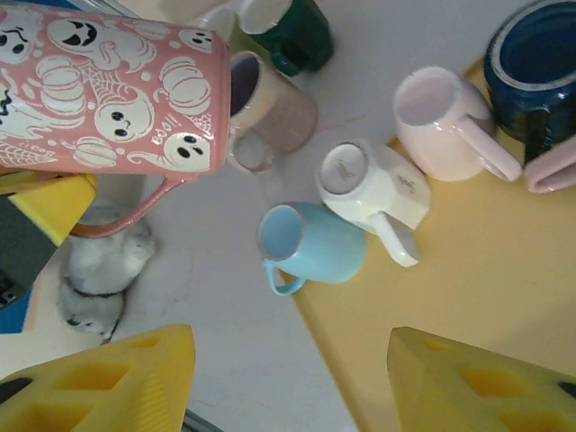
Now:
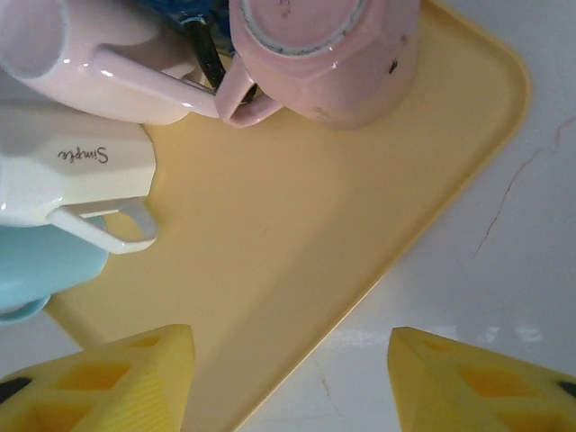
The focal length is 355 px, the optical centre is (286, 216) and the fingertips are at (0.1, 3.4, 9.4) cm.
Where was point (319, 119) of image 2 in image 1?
out of view
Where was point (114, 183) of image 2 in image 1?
[409, 209]
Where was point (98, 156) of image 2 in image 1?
[410, 187]
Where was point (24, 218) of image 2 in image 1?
[359, 213]
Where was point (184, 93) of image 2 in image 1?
[501, 156]
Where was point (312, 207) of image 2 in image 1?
out of view
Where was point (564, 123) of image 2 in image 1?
out of view
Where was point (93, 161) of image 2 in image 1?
[408, 189]
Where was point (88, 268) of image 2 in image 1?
[343, 272]
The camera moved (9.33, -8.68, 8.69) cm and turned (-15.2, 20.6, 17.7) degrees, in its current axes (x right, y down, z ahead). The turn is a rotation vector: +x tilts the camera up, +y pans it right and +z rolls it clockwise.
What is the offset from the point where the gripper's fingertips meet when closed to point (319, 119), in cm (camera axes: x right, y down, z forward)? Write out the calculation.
In image 1: out of view, so can't triangulate
Depth by eye ≈ 19.0 cm
Right of the camera = (x − centre x) × depth / focal length = (319 − 286) × 19.0 / 355 = 1.8 cm
Down from the camera = (y − centre y) × depth / focal length = (119 − 216) × 19.0 / 355 = -5.2 cm
From the fingertips = (right, down, depth) − fingertips = (1.8, -5.2, 19.0) − (0.1, 3.4, 9.4) = (1.7, -8.6, 9.6) cm
Between the fingers? no
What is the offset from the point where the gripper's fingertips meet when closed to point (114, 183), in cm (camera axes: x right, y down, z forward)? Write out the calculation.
In image 1: (409, 209)
Lens distortion: small
With the camera's turn undone = (409, 209) rotated by (15.2, -20.6, -17.7) degrees = (258, 97)
Disparity in x = 258 − 114 = 144 px
Pixels from centre = 258 − 286 = -28 px
Depth = (focal length × move right − pixels from centre × move ahead) / disparity = (355 × 9.33 − (-28) × 8.69) / 144 = (3312.15 − (-243.32)) / 144 = 3555.47 / 144 = 24.7 cm
Right of the camera = (x − centre x) × depth / focal length = (114 − 286) × 24.7 / 355 = -12.0 cm
Down from the camera = (y − centre y) × depth / focal length = (183 − 216) × 24.7 / 355 = -2.3 cm
From the fingertips = (right, down, depth) − fingertips = (-12.0, -2.3, 24.7) − (0.1, 3.4, 9.4) = (-12.1, -5.7, 15.3) cm
Between the fingers? no
